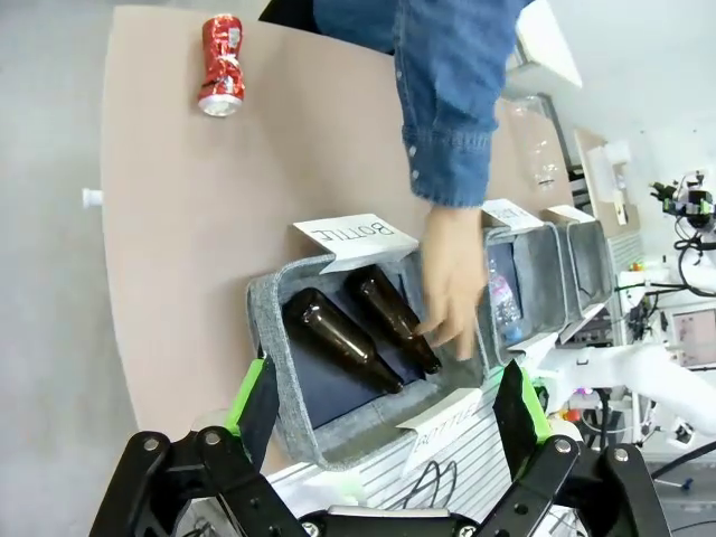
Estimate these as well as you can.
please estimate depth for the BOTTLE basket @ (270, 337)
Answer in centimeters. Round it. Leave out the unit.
40

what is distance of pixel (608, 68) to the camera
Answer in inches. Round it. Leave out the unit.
98

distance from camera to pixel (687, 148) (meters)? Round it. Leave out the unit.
2.14

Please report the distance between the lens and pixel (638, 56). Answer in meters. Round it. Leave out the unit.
2.22

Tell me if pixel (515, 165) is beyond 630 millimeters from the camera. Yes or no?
Yes

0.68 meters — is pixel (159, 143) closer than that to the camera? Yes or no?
Yes

